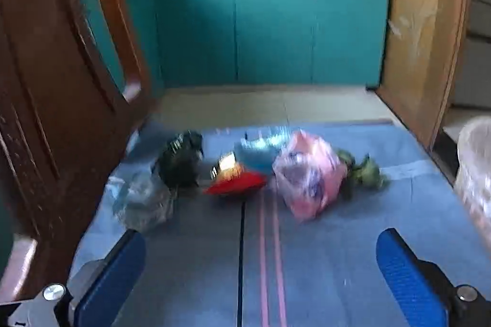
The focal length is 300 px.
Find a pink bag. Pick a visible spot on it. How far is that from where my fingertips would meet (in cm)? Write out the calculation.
Where the fingertips would meet: pixel (258, 228), depth ≈ 13.1 cm
Pink bag: pixel (309, 174), depth ≈ 28.9 cm
Forward = object depth - fingertip depth = 28.9 - 13.1 = 15.8 cm
Right of the fingertips ≈ 5.1 cm
Down from the fingertips ≈ -1.2 cm
Straight-line distance = √(forward² + right² + down²) = √(15.8² + 5.1² + (-1.2)²) = 16.6 cm
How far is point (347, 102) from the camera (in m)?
1.54
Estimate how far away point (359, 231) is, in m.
0.28
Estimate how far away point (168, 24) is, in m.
1.38
